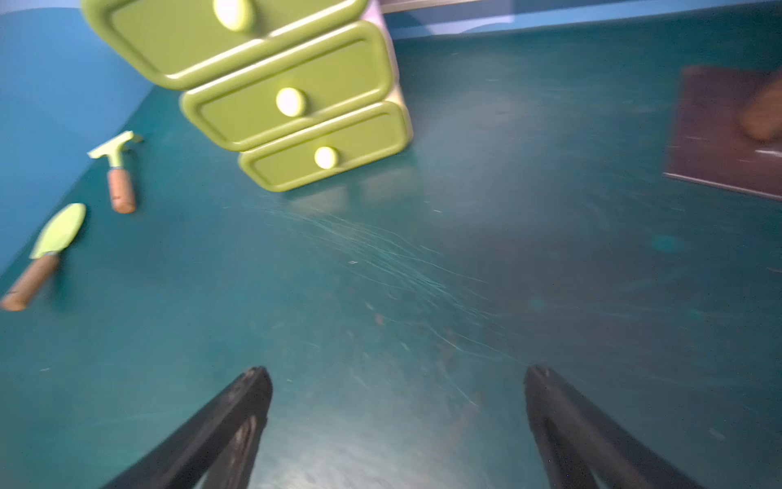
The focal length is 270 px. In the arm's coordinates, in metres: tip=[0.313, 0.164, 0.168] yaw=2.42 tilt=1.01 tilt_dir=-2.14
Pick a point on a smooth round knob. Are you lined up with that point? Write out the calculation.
Smooth round knob: at (327, 157)
Going straight down, the gripper lands at: (436, 399)
Error right in the picture ~ -0.102 m
Error up in the picture ~ 0.229 m
Picture right, in the arm's axes = (cos(yaw), sin(yaw)) = (cos(2.42), sin(2.42)) = (-0.751, 0.661)
Picture up, in the arm's axes = (-sin(yaw), cos(yaw)) = (-0.661, -0.751)
Move = error right * picture right + error up * picture up = -0.102 * (-0.751, 0.661) + 0.229 * (-0.661, -0.751) = (-0.075, -0.239) m
Goal = tip + move = (0.313, 0.164) + (-0.075, -0.239) = (0.238, -0.075) m
Distance to move = sqrt((-0.075)**2 + (-0.239)**2) = 0.250 m
Lined up (within 0.02 m)? 0.250 >= 0.02, so no
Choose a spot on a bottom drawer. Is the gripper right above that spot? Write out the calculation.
Bottom drawer: at (367, 135)
Going straight down, the gripper lands at: (436, 399)
Error right in the picture ~ -0.052 m
Error up in the picture ~ 0.247 m
Picture right, in the arm's axes = (cos(yaw), sin(yaw)) = (cos(2.42), sin(2.42)) = (-0.751, 0.661)
Picture up, in the arm's axes = (-sin(yaw), cos(yaw)) = (-0.661, -0.751)
Move = error right * picture right + error up * picture up = -0.052 * (-0.751, 0.661) + 0.247 * (-0.661, -0.751) = (-0.124, -0.220) m
Goal = tip + move = (0.313, 0.164) + (-0.124, -0.220) = (0.189, -0.056) m
Distance to move = sqrt((-0.124)**2 + (-0.220)**2) = 0.253 m
Lined up (within 0.02 m)? 0.253 >= 0.02, so no
